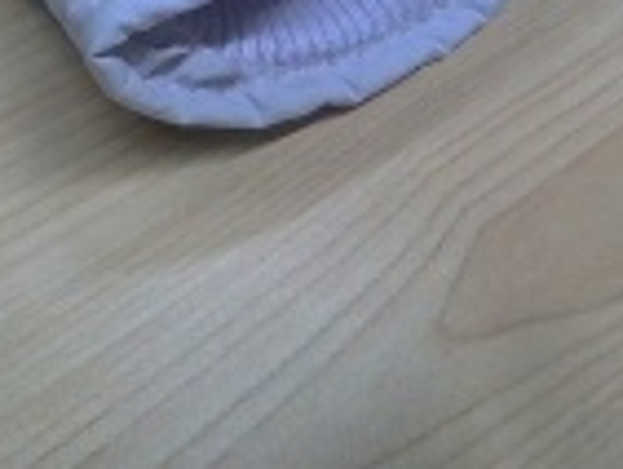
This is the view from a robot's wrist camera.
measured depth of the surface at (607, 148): 18.7 cm
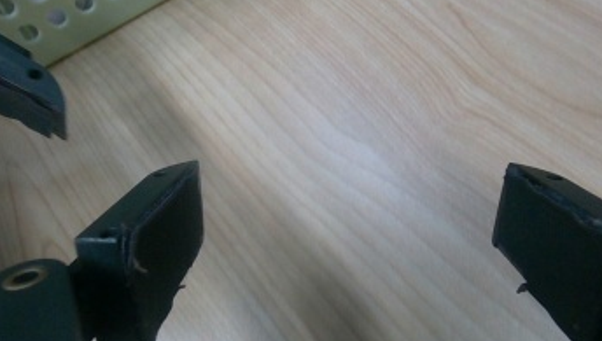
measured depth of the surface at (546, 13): 19.6 cm
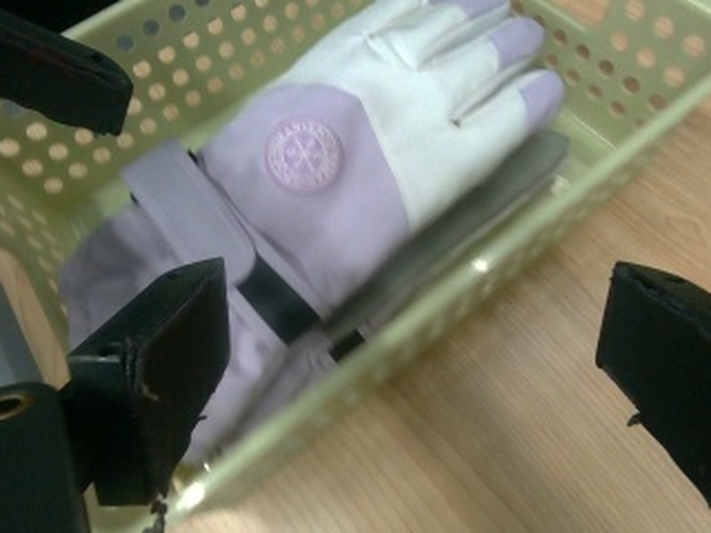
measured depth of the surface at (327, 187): 19.1 cm
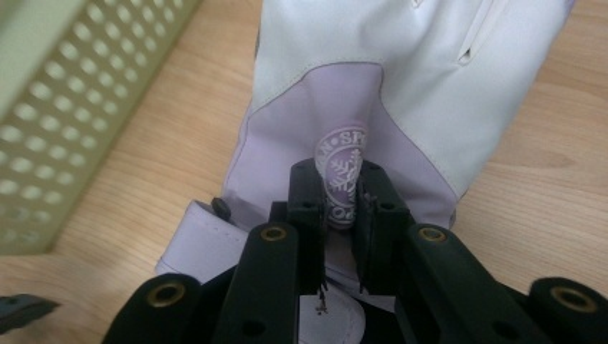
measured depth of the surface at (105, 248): 22.3 cm
